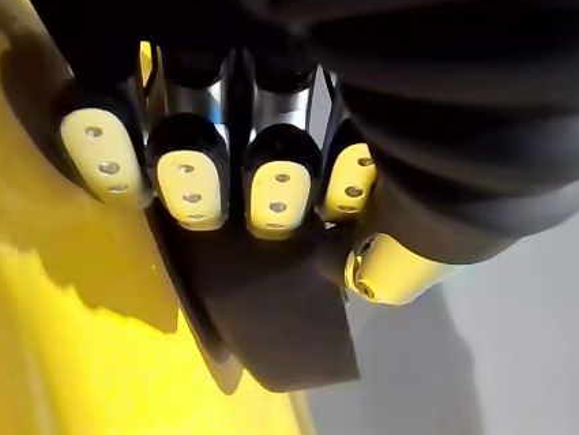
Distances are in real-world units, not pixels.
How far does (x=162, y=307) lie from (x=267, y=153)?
0.064 m

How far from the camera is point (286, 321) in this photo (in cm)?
12.5

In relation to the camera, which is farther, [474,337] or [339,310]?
[474,337]

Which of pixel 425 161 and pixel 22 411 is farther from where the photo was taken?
pixel 22 411

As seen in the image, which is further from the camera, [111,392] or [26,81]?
[111,392]

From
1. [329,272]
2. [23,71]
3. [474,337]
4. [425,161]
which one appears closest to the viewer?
[425,161]

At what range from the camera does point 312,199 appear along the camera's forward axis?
103 mm

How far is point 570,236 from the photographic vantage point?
0.717m

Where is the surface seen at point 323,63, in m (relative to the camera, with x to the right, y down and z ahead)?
(0.005, -0.023, 0.063)

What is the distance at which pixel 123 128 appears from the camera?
0.285ft

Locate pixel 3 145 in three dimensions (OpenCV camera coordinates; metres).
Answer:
(-0.060, -0.015, 0.086)

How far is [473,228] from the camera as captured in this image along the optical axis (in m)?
0.070

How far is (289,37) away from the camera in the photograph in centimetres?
7.5

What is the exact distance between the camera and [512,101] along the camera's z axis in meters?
0.054

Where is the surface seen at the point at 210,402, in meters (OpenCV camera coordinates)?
(-0.037, 0.085, 0.181)

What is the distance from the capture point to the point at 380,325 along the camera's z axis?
73.6 centimetres

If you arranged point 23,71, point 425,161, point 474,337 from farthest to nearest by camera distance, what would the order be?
point 474,337 > point 23,71 > point 425,161

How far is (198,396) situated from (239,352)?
6.1 cm

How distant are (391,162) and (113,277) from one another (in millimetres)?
107

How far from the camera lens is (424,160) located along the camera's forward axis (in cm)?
6.4

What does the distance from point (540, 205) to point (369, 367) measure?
0.728m

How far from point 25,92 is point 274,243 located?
0.221 feet

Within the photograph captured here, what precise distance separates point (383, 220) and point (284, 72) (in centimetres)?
3.8
